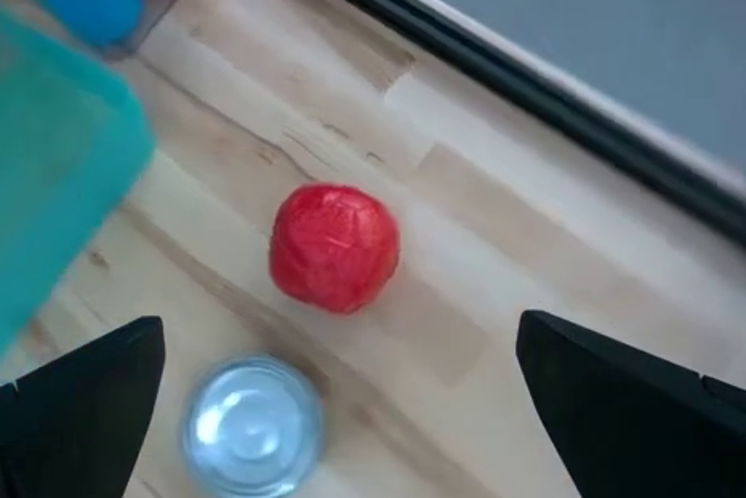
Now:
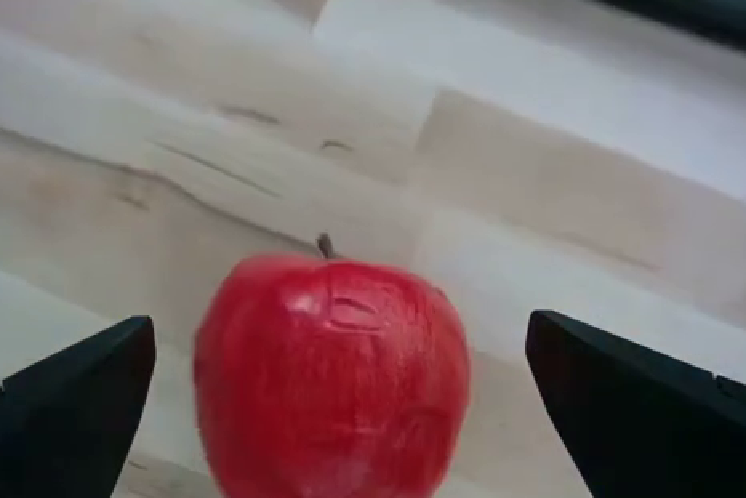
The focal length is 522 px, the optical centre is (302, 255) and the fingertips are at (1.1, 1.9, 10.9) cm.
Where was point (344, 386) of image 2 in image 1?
[337, 224]
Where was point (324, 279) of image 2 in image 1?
[341, 190]
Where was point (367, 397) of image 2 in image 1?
[345, 231]
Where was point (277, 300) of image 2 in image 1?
[320, 191]
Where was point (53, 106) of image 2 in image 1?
[238, 101]
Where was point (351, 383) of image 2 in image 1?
[340, 224]
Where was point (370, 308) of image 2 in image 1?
[357, 204]
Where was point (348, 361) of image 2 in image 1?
[341, 216]
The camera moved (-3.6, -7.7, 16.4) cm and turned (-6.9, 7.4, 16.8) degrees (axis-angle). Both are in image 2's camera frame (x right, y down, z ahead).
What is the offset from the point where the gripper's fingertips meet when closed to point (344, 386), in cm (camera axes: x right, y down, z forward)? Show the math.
Same point in image 1: (337, 224)
Lens distortion: small
Without the rotation = (337, 224) rotated by (6.9, -7.4, -16.8) degrees = (250, 162)
Disparity in y = 162 - 386 = -224 px
Pixels from centre = 162 - 255 = -93 px
Depth = (focal length * move down - pixels from centre * move ahead) / disparity = (522 * (-7.7) - (-93) * 16.4) / (-224) = (-4019.4 - (-1525.2)) / (-224) = -2494.2 / (-224) = 11.1 cm
Right of the camera = (x - centre x) * depth / focal length = (344 - 302) * 11.1 / 522 = 0.9 cm
Down from the camera = (y - centre y) * depth / focal length = (386 - 255) * 11.1 / 522 = 2.8 cm
Offset = (right, down, depth) - fingertips = (0.9, 2.8, 11.1) - (1.1, 1.9, 10.9) = (-0.2, 0.9, 0.2) cm
Between the fingers? yes
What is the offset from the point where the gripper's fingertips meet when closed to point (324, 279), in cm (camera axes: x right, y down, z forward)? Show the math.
Same point in image 1: (341, 190)
Lens distortion: small
Without the rotation = (341, 190) rotated by (6.9, -7.4, -16.8) degrees = (244, 127)
Disparity in y = 127 - 279 = -152 px
Pixels from centre = 127 - 255 = -128 px
Depth = (focal length * move down - pixels from centre * move ahead) / disparity = (522 * (-7.7) - (-128) * 16.4) / (-152) = (-4019.4 - (-2099.2)) / (-152) = -1920.2 / (-152) = 12.6 cm
Right of the camera = (x - centre x) * depth / focal length = (324 - 302) * 12.6 / 522 = 0.5 cm
Down from the camera = (y - centre y) * depth / focal length = (279 - 255) * 12.6 / 522 = 0.6 cm
Offset = (right, down, depth) - fingertips = (0.5, 0.6, 12.6) - (1.1, 1.9, 10.9) = (-0.6, -1.3, 1.7) cm
Between the fingers? no
